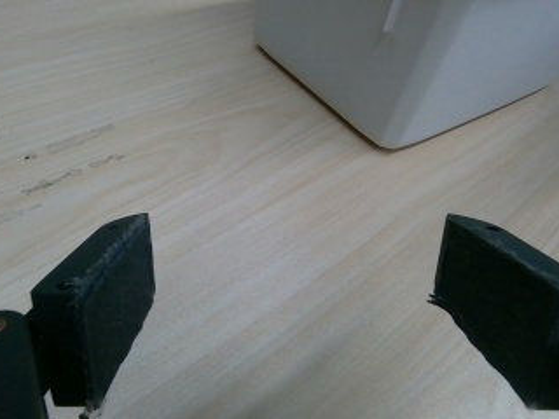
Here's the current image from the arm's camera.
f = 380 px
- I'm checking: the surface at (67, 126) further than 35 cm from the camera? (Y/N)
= N.
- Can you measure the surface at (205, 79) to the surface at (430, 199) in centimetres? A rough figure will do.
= 17
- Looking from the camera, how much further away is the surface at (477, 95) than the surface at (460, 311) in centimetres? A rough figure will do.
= 14
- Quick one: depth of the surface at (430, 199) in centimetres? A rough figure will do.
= 22
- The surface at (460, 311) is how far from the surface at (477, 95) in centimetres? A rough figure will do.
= 19
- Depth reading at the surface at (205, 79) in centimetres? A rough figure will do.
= 26
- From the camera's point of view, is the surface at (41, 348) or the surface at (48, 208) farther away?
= surface at (48, 208)
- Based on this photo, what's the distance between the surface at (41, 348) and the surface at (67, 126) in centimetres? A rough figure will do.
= 19
